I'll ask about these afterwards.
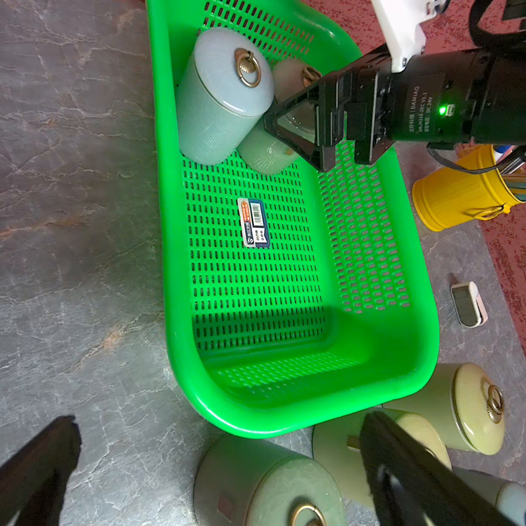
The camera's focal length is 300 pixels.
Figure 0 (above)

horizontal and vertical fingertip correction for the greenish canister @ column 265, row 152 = right by 2.0 inches, then up by 1.6 inches
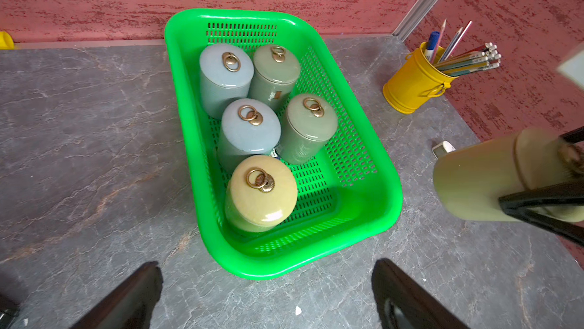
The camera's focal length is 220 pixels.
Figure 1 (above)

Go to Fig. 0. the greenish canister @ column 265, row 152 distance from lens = 12.8 inches
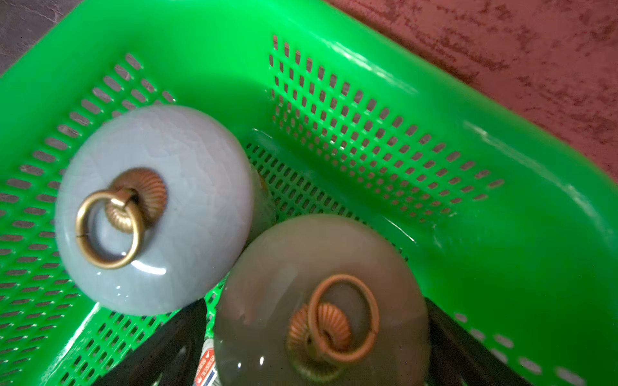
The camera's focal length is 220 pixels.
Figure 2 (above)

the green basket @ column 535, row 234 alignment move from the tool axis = right by 4.0 inches, then up by 1.1 inches
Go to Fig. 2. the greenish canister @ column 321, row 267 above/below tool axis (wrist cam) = up by 1.2 inches
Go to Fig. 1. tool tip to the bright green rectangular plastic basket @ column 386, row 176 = 10.5 inches
